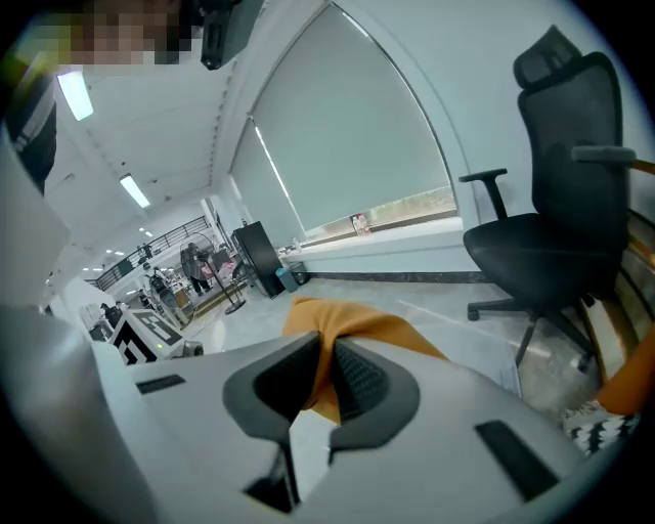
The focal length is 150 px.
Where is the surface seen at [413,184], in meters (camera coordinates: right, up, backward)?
(0.599, 0.509, -0.920)

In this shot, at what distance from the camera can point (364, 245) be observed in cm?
126.5

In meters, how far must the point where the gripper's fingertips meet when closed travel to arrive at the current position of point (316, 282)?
1.873

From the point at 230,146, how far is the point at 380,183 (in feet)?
9.344

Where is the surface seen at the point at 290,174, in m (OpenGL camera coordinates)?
(-0.429, 1.006, -1.686)

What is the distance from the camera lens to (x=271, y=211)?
2.360 m

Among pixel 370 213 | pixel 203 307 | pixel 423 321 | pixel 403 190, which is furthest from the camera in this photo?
pixel 203 307

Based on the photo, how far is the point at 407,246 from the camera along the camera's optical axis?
1.002m

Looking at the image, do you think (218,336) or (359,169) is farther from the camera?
(218,336)

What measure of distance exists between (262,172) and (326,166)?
1266mm

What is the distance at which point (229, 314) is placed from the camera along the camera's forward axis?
2264mm

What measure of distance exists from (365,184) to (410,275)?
0.801 m

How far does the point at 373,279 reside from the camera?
1.405 meters

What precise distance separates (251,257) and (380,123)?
209.2 cm

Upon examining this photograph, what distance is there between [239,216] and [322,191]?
2.649 m

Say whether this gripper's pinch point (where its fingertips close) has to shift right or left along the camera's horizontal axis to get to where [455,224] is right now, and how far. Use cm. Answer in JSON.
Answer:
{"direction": "right", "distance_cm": 81.1}

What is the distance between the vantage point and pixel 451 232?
2.489 ft

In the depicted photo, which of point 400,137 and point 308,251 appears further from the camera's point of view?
point 308,251

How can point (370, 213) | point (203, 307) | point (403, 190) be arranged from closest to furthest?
point (403, 190), point (370, 213), point (203, 307)

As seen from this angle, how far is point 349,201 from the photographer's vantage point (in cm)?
134.8

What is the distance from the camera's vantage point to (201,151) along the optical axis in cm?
218.9

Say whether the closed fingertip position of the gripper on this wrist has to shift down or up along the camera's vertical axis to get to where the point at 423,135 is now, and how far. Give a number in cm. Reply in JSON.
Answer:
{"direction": "up", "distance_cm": 81.4}

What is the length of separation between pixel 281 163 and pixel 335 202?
90.6 cm

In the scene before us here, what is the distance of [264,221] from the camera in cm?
269.7

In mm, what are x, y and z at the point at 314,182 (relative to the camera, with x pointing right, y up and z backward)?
(-120, 792, -1509)

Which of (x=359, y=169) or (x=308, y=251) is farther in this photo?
(x=308, y=251)

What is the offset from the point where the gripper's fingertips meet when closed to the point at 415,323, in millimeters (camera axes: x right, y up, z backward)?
(517, -320, -679)
